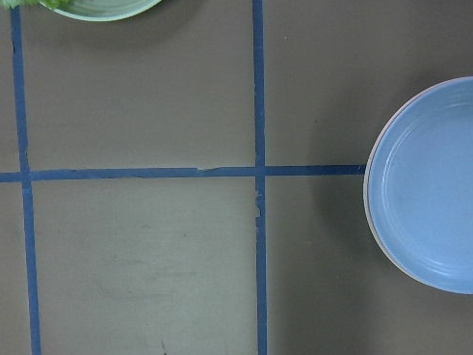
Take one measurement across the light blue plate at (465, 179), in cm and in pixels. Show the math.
Real size ≈ 20.5 cm
Edge pixels: (465, 77), (465, 292)
Apparent size = 292 - 77 = 215 px
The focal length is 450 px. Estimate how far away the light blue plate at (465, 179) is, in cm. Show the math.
Distance from the camera = focal length × real size / apparent size = 450 × 20.5 / 215 = 42.9 cm
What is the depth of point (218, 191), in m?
0.459
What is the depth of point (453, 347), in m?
0.471
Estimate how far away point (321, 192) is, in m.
0.458
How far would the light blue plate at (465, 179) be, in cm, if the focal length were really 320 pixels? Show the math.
Distance from the camera = focal length × real size / apparent size = 320 × 20.5 / 215 = 30.5 cm
